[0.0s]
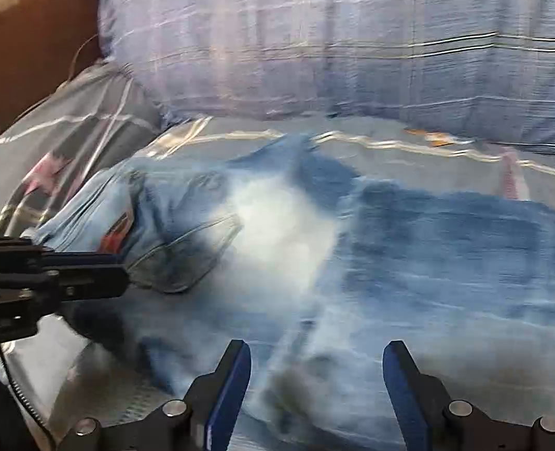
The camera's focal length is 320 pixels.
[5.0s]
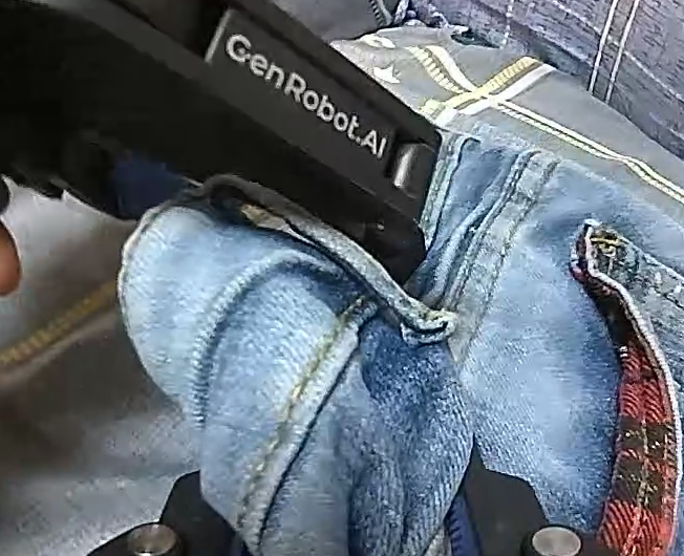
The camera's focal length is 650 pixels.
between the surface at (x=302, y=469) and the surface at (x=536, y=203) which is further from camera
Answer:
The surface at (x=536, y=203)
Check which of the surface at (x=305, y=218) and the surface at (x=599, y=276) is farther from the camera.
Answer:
The surface at (x=599, y=276)
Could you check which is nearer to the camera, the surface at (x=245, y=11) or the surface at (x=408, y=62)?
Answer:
The surface at (x=245, y=11)
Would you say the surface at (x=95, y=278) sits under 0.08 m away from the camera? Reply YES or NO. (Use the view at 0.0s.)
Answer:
NO
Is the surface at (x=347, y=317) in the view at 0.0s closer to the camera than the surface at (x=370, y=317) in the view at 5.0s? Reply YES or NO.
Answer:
NO
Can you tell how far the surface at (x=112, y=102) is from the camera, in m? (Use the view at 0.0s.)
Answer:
0.518 m
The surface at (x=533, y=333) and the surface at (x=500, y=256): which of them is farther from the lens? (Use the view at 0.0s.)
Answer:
The surface at (x=500, y=256)
